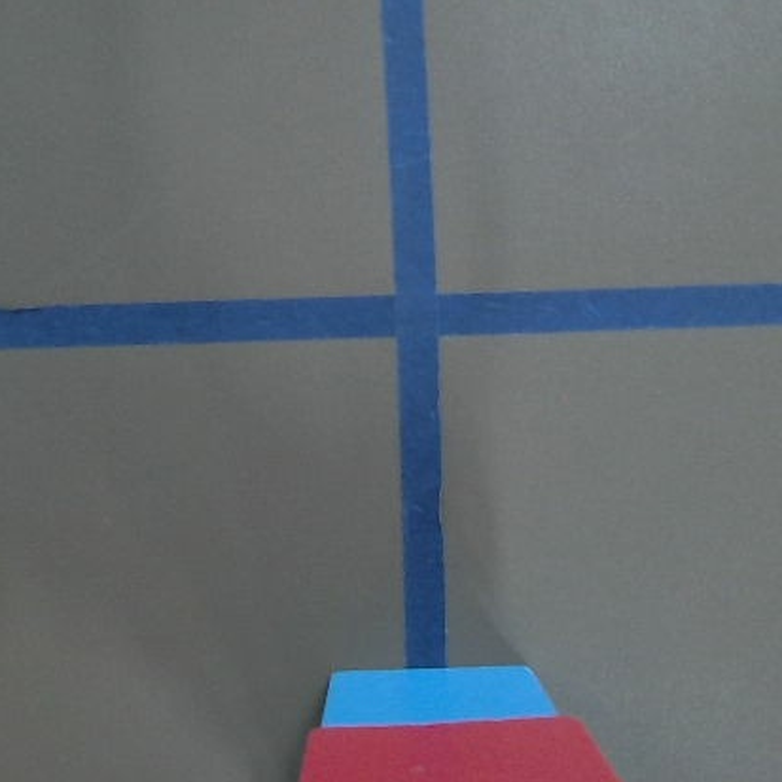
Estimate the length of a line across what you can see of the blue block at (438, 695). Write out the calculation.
Real size ≈ 4.8 cm
Edge pixels: (327, 699), (545, 692)
Size in pixels = √((545 - 327)² + (699 - 692)²) = 218 px
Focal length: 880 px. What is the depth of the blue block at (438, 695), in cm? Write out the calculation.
Distance = focal length × real size / size in pixels = 880 × 4.8 / 218 = 19.4 cm
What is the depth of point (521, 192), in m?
0.211
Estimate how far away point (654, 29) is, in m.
0.210
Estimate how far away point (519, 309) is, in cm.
21.2
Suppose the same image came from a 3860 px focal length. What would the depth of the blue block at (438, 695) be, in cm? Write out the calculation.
Distance = focal length × real size / size in pixels = 3860 × 4.8 / 218 = 85.0 cm
